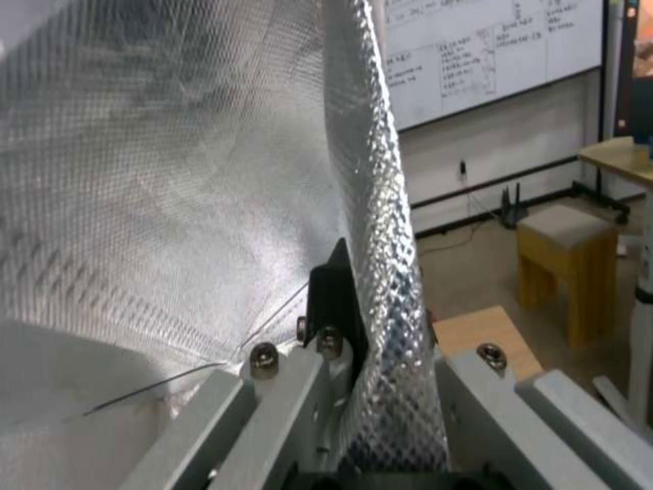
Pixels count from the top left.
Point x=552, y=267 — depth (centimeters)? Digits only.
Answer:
157.1
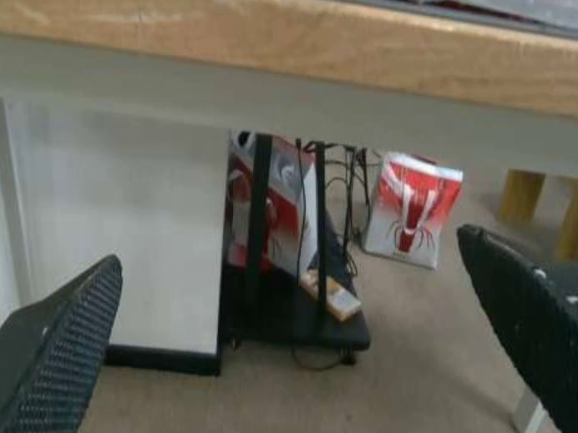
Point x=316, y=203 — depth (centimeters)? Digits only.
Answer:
110.5
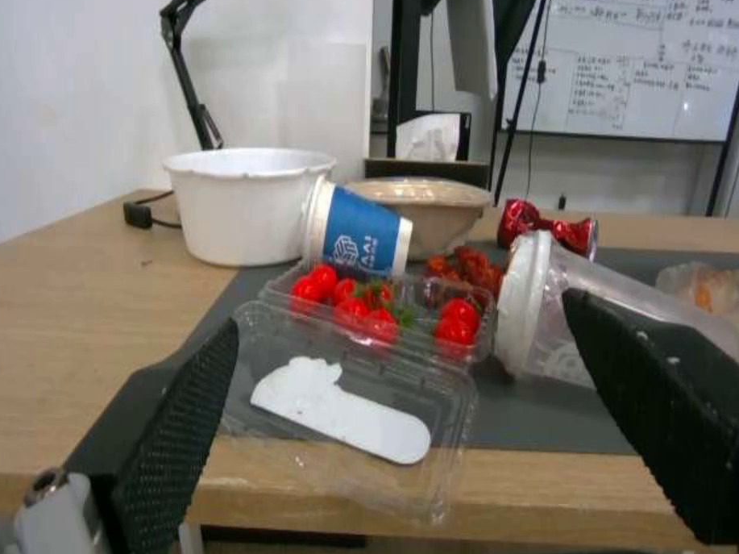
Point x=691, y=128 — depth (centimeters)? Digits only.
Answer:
253.8
